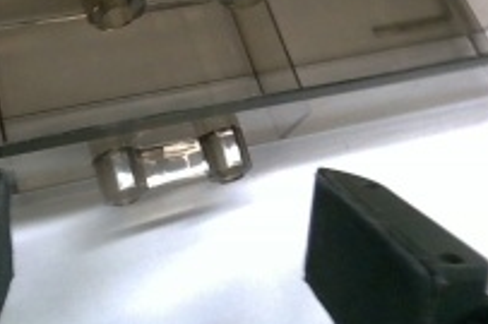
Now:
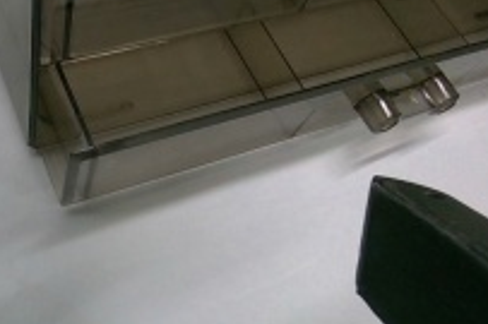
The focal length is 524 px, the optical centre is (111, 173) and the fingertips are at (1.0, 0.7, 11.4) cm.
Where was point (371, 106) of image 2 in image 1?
[108, 170]
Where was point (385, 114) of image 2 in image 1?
[121, 185]
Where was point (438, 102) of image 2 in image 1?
[223, 168]
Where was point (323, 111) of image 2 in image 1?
[63, 164]
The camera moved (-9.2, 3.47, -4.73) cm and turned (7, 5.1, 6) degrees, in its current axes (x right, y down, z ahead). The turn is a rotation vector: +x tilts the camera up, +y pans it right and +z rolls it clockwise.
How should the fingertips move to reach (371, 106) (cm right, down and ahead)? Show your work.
Match in image 1: (108, 170)
Lens distortion: small
Corrected for the turn = (108, 170) rotated by (-7, -5.1, -6) degrees = (64, 237)
Shift in x = 64 − 371 = -307 px
Pixels from centre = 64 − 111 = -47 px
Depth = (focal length × move right − pixels from centre × move ahead) ÷ shift = (524 × (-9.2) − (-47) × (-4.73)) ÷ (-307) = (-4820.8 − 222.31) ÷ (-307) = -5043.11 ÷ (-307) = 16.4 cm
Right of the camera = (x − centre x) × depth ÷ focal length = (371 − 111) × 16.4 ÷ 524 = 8.1 cm
Down from the camera = (y − centre y) × depth ÷ focal length = (106 − 173) × 16.4 ÷ 524 = -2.1 cm
From the fingertips = (right, down, depth) − fingertips = (8.1, -2.1, 16.4) − (1.0, 0.7, 11.4) = (7.1, -2.8, 5.0) cm
If I closed now, would that point be between the fingertips? no
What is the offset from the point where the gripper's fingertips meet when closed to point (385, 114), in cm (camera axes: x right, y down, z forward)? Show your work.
Match in image 1: (121, 185)
Lens distortion: small
Corrected for the turn = (121, 185) rotated by (-7, -5.1, -6) degrees = (79, 251)
Shift in x = 79 − 385 = -306 px
Pixels from centre = 79 − 111 = -32 px
Depth = (focal length × move right − pixels from centre × move ahead) ÷ shift = (524 × (-9.2) − (-32) × (-4.73)) ÷ (-306) = (-4820.8 − 151.36) ÷ (-306) = -4972.16 ÷ (-306) = 16.2 cm
Right of the camera = (x − centre x) × depth ÷ focal length = (385 − 111) × 16.2 ÷ 524 = 8.5 cm
Down from the camera = (y − centre y) × depth ÷ focal length = (114 − 173) × 16.2 ÷ 524 = -1.8 cm
From the fingertips = (right, down, depth) − fingertips = (8.5, -1.8, 16.2) − (1.0, 0.7, 11.4) = (7.5, -2.5, 4.8) cm
If I closed now, would that point be between the fingertips? no
